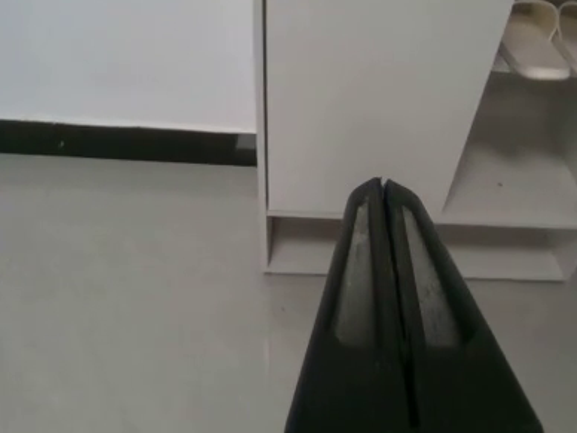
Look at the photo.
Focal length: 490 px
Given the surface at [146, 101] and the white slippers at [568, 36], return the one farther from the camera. The surface at [146, 101].
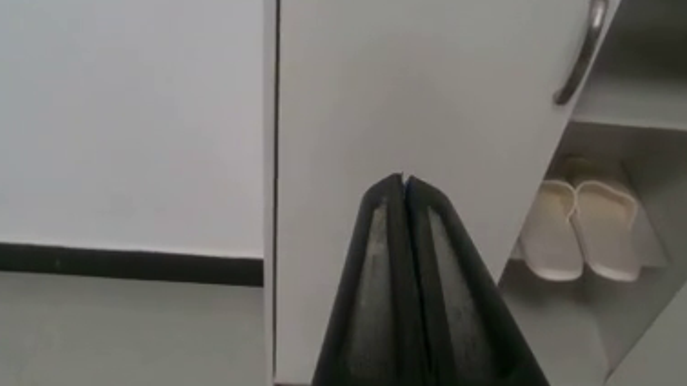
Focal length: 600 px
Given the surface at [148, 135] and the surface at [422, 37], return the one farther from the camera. The surface at [148, 135].
